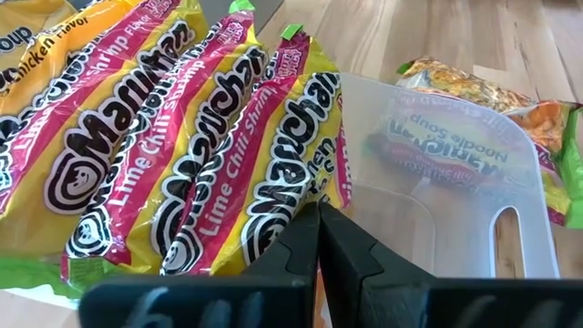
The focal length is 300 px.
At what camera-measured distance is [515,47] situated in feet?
1.030

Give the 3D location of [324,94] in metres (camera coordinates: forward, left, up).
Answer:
(0.113, -0.012, 0.028)

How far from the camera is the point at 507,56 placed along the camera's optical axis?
30.5 cm

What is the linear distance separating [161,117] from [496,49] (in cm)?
35.2

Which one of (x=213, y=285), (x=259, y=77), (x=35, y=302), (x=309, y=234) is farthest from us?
(x=35, y=302)

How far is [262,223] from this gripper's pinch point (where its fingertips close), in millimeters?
30

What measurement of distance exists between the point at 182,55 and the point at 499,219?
218 mm

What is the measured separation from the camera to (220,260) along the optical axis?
3.24 inches

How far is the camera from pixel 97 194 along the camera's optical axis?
3.62 inches

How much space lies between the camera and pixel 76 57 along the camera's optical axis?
0.371 feet

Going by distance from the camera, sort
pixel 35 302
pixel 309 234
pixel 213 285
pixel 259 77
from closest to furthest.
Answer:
pixel 213 285, pixel 309 234, pixel 259 77, pixel 35 302

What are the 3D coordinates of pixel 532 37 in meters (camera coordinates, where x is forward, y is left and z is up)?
(0.325, -0.266, 0.143)

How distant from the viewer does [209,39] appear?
0.124 metres

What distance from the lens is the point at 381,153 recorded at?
22.7 centimetres

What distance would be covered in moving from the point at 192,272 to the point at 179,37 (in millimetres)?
100

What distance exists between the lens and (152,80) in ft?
0.381

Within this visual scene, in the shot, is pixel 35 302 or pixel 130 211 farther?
pixel 35 302

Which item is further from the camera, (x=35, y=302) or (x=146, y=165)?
(x=35, y=302)

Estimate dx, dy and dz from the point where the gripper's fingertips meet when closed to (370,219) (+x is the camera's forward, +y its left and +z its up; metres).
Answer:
(0.088, -0.041, -0.016)

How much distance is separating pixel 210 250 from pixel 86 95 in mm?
69

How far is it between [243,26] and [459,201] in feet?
0.592

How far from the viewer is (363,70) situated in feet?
0.935

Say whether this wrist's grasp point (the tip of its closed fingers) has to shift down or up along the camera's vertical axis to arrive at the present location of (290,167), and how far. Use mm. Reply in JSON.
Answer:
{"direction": "up", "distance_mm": 19}

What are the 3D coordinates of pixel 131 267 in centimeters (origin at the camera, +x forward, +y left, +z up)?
(8.4, 4.7, -2.9)

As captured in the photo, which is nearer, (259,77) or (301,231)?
(301,231)

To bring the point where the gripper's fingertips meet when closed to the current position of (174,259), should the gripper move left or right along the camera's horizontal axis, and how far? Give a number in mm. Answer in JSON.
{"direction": "left", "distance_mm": 44}
